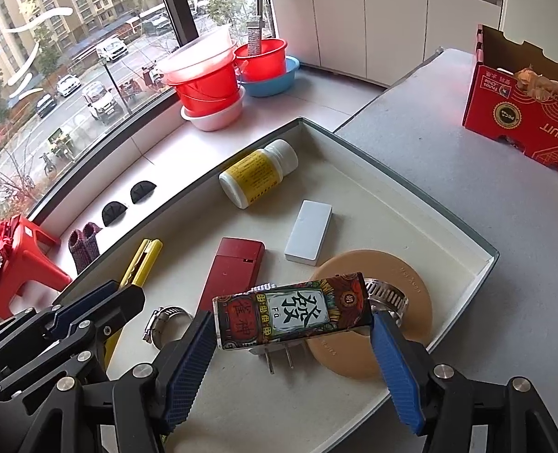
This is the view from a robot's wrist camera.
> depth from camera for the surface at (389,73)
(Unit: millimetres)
1113 mm
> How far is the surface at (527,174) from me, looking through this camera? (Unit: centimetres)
21.8 cm
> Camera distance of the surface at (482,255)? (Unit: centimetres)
15.6 cm
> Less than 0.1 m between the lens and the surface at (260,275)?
No
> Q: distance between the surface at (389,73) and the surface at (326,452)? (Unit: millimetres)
1394 mm
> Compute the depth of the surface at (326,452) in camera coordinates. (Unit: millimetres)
106 mm
